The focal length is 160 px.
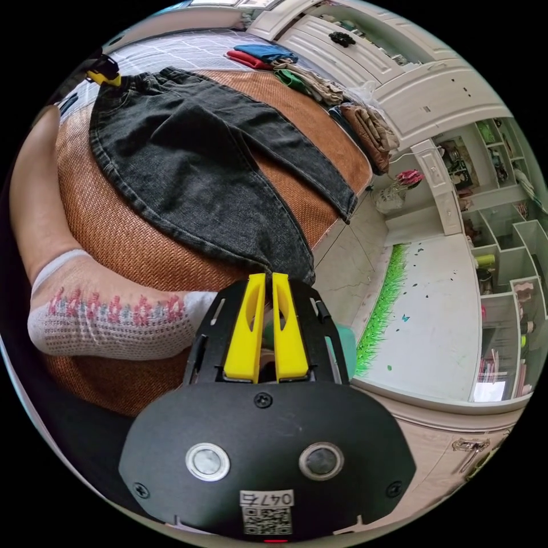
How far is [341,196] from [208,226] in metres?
0.361

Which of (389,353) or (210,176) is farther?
(389,353)

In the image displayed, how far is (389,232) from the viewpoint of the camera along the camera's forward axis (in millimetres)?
1734

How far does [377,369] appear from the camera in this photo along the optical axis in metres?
0.803

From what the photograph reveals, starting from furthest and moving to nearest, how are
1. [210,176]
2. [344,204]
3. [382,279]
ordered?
[382,279]
[344,204]
[210,176]

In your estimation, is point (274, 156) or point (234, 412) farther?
point (274, 156)

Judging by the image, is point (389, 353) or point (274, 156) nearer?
point (274, 156)

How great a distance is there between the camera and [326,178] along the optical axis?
0.361 meters

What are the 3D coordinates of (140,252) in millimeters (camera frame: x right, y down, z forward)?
(-168, -33, 155)

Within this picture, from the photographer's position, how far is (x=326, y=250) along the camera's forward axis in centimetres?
115.1

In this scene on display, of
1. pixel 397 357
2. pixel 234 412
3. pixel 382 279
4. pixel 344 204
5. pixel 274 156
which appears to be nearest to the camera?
pixel 234 412

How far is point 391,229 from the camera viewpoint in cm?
171.2

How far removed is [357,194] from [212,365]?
2.110ft

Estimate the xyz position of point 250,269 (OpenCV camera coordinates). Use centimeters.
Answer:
(-3.5, -1.3, 22.7)

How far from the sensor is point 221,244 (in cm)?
20.7

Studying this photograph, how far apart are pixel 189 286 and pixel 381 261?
182.2 centimetres

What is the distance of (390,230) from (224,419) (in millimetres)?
2375

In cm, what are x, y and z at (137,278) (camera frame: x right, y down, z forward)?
(-16.9, -0.1, 15.3)

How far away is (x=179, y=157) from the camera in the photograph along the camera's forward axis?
0.183 metres

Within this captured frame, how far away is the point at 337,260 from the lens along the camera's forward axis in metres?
1.202

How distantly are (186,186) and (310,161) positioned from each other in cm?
30.7

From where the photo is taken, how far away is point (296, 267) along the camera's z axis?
0.923 ft

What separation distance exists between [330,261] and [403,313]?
68.5cm
